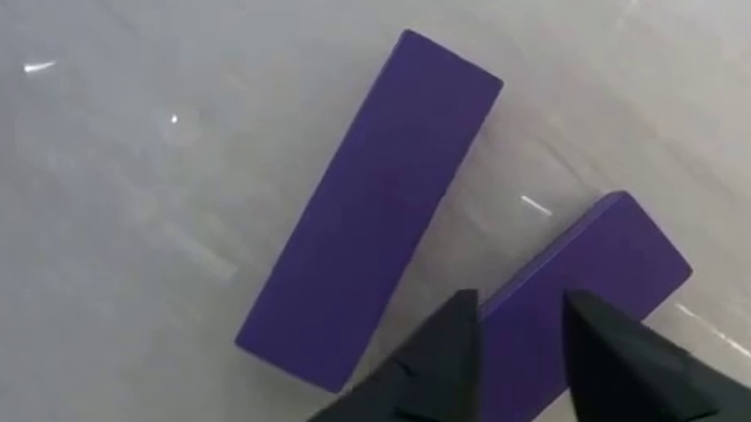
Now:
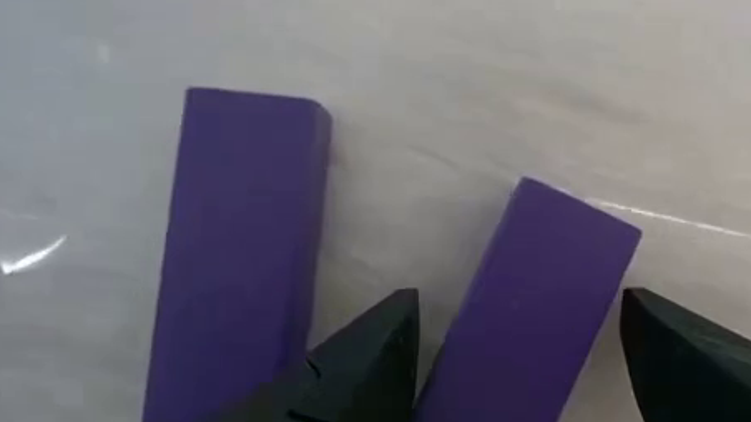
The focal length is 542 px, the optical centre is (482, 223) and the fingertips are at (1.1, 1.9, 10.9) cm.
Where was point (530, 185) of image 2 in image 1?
[624, 198]
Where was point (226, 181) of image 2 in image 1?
[410, 119]
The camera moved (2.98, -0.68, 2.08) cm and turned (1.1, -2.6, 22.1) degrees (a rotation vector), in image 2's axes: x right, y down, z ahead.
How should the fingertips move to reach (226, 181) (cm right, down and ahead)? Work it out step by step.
Same point in image 1: (410, 119)
Lens distortion: small
Corrected for the turn = (410, 119) rotated by (-1.1, 2.6, -22.1) degrees = (403, 160)
Shift in x = 403 - 226 = 177 px
Pixels from centre = 403 - 482 = -79 px
Depth = (focal length * move right - pixels from centre * move ahead) / shift = (542 * 2.98 - (-79) * 2.08) / 177 = (1615.16 - (-164.32)) / 177 = 1779.48 / 177 = 10.1 cm
Right of the camera = (x - centre x) * depth / focal length = (226 - 482) * 10.1 / 542 = -4.8 cm
Down from the camera = (y - centre y) * depth / focal length = (181 - 223) * 10.1 / 542 = -0.8 cm
From the fingertips = (right, down, depth) - fingertips = (-4.8, -0.8, 10.1) - (1.1, 1.9, 10.9) = (-5.9, -2.7, -0.8) cm
Between the fingers? no
